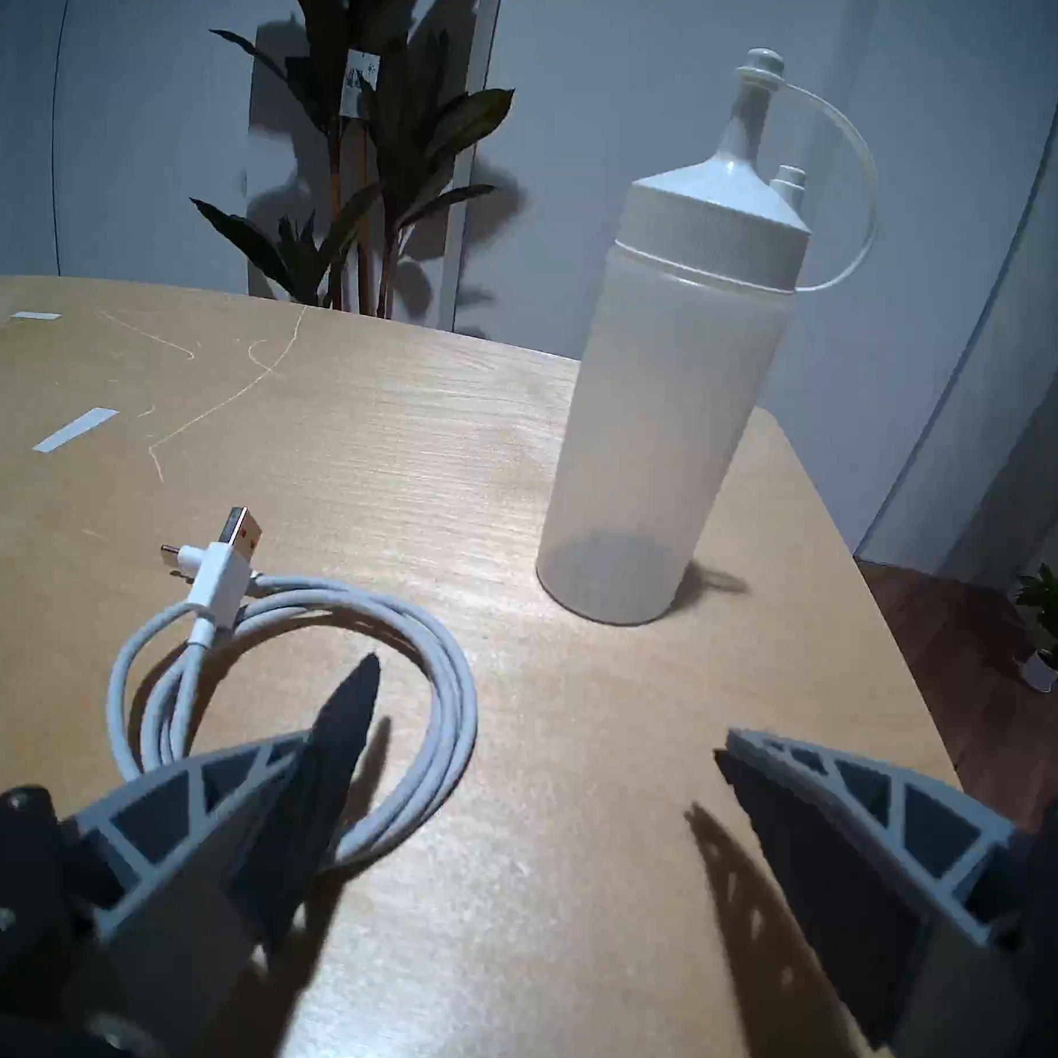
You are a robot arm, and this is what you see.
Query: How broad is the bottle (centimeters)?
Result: 4.7 cm.
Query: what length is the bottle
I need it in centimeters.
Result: 16.0 cm.
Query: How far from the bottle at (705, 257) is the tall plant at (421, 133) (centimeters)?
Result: 130.1 cm.
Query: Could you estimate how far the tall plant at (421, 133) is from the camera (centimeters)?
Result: 106.1 cm.
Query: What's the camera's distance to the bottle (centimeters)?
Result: 12.0 cm.
